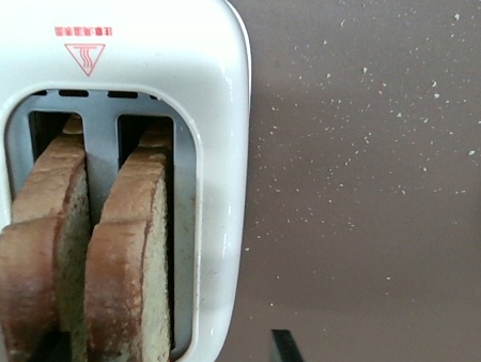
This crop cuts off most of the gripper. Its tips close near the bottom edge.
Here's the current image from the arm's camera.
<question>how far left right up down to get on the slice near column 125, row 295
Use centimeters.</question>
<answer>left by 1.2 / up by 3.1</answer>
